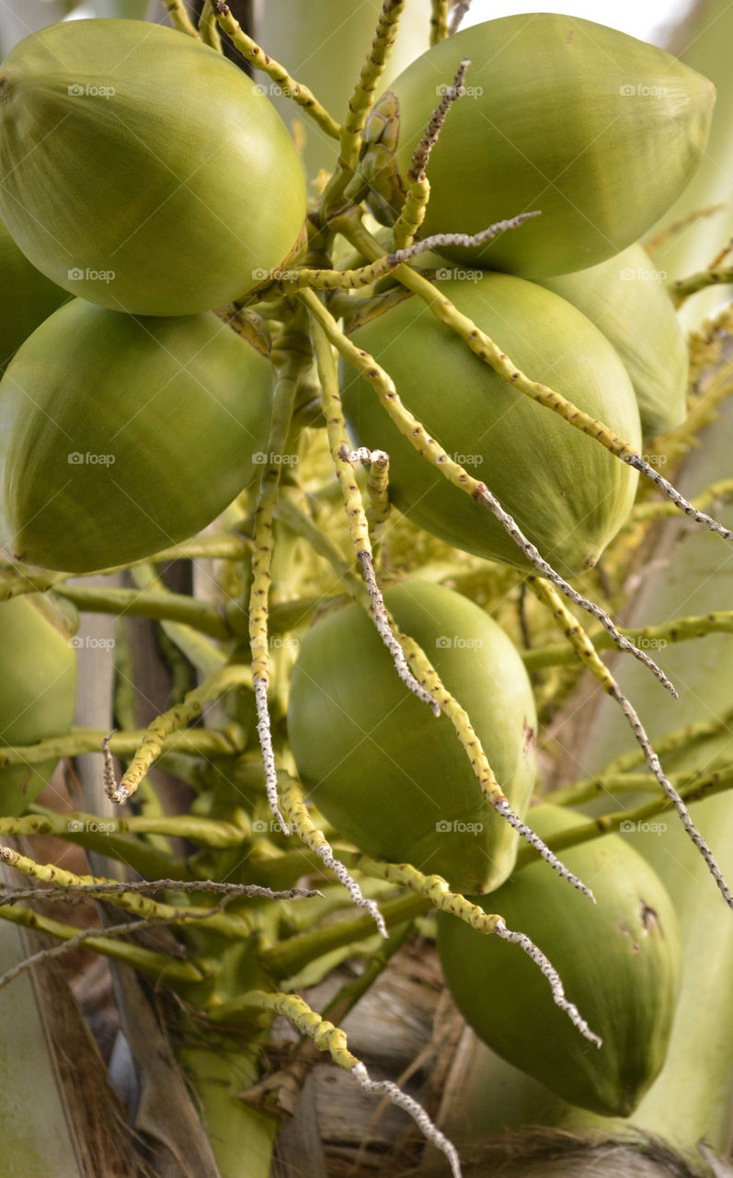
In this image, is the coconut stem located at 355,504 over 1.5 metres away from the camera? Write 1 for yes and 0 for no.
0
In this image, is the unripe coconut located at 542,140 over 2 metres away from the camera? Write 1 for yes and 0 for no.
0
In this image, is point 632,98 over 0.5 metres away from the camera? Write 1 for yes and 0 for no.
1
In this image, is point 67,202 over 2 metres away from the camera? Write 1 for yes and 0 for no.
0
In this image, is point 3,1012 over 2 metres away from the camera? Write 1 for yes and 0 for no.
0
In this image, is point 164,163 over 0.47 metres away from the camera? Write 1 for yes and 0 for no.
1
